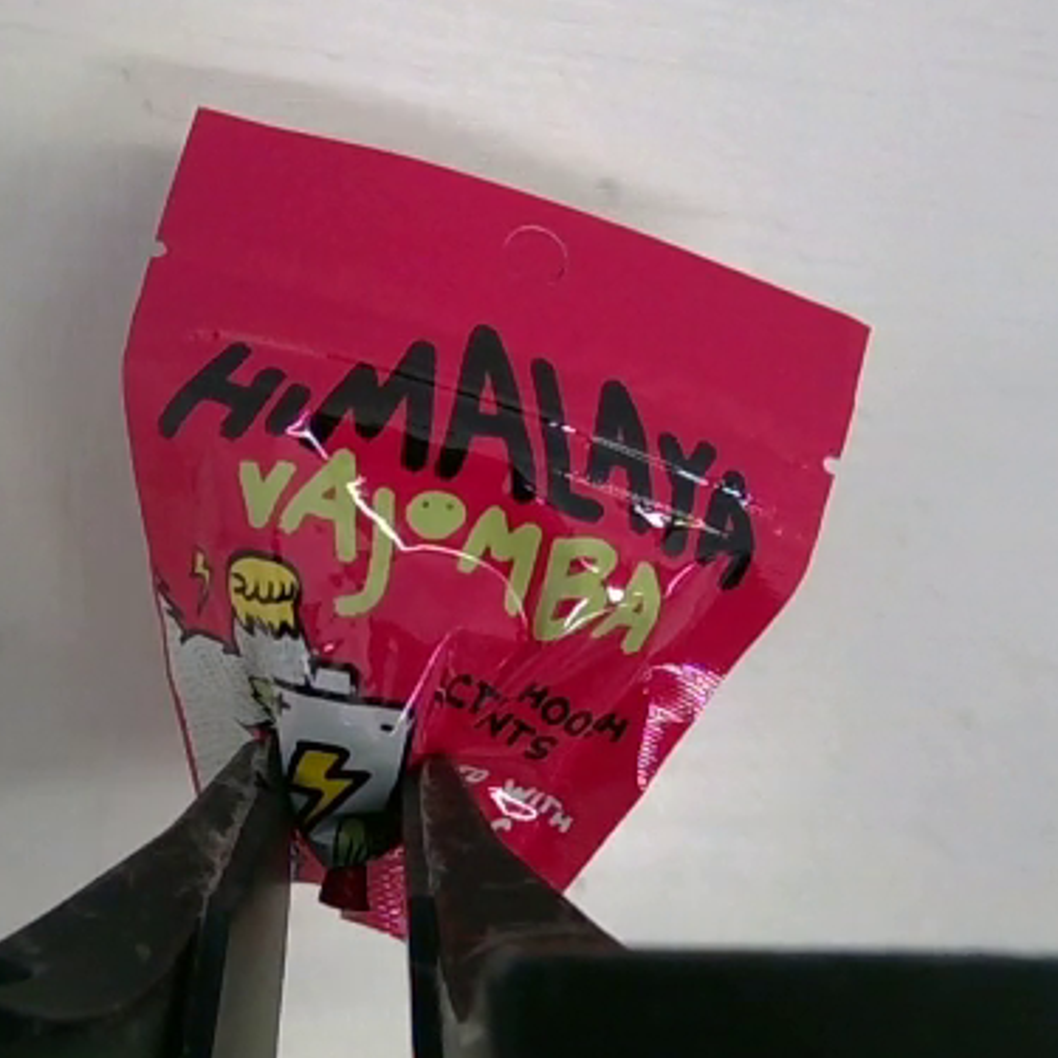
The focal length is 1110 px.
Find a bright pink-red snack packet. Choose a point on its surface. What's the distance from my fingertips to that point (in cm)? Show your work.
Where the fingertips would meet: pixel (351, 776), depth: about 14.9 cm
Bright pink-red snack packet: pixel (483, 455), depth: about 13.0 cm
Ahead = object depth - fingertip depth = 13.0 - 14.9 = -1.9 cm
Right of the fingertips: about 1.6 cm
Down from the fingertips: about -4.0 cm
Straight-line distance = sqrt(ahead^2 + right^2 + down^2) = sqrt((-1.9)^2 + 1.6^2 + (-4.0)^2) = 4.7 cm
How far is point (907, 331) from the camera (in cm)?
18.9
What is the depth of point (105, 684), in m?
0.177
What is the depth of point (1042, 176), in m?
0.187
